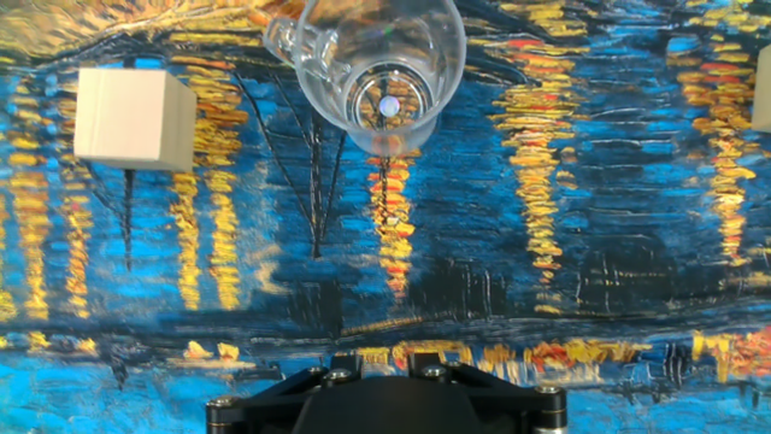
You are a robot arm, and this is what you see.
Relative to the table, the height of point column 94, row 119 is 6 cm.
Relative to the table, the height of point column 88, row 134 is 6 cm.
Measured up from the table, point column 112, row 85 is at 6 cm.
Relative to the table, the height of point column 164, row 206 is 0 cm.
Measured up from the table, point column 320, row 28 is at 10 cm.
